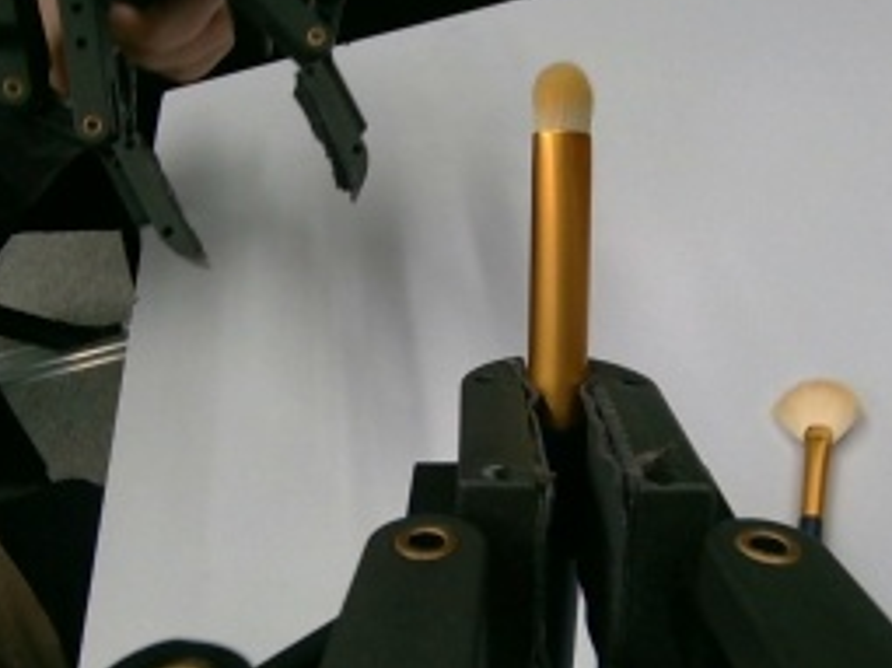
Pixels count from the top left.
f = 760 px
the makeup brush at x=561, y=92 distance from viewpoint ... 9.2 centimetres
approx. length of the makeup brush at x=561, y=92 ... 4.5 centimetres
